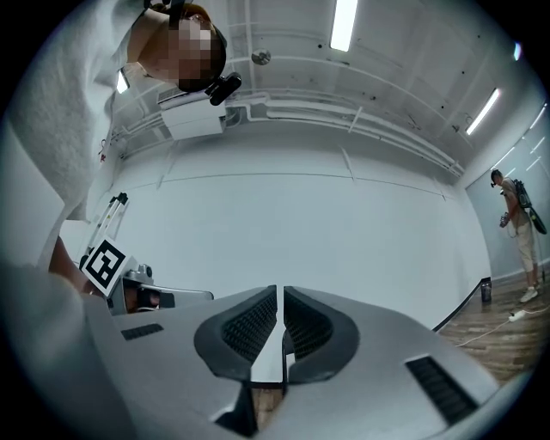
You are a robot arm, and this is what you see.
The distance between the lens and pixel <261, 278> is 95.0 centimeters.
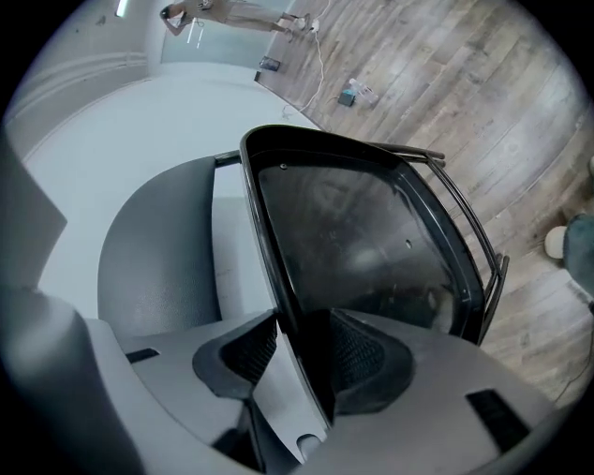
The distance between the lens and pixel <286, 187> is 16.0 centimeters.
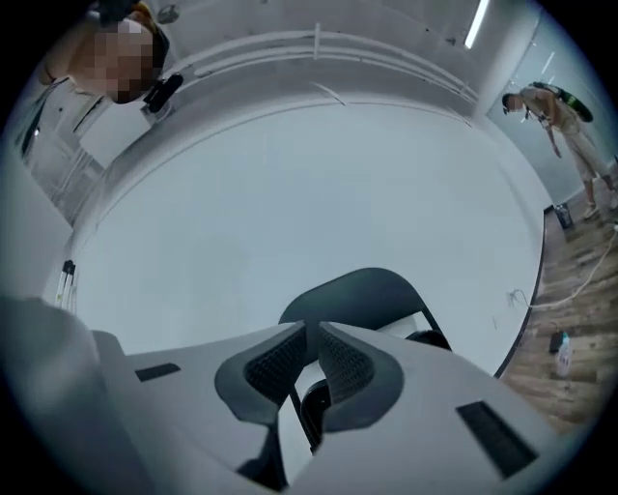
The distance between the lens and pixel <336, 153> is 63.5 centimeters.
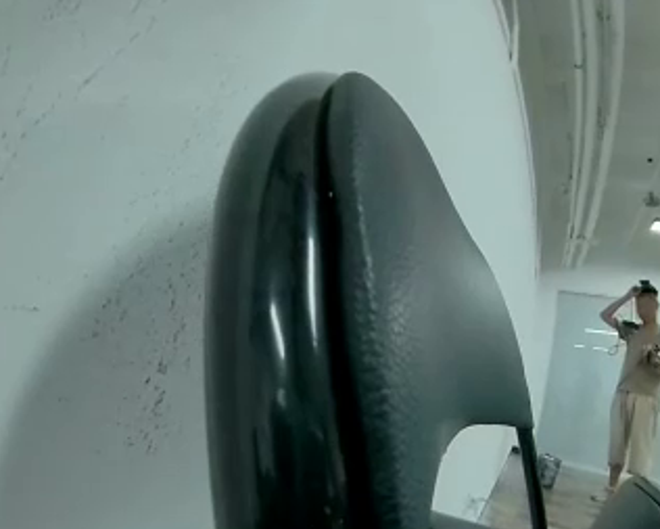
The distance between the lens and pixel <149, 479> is 11.0 centimeters.
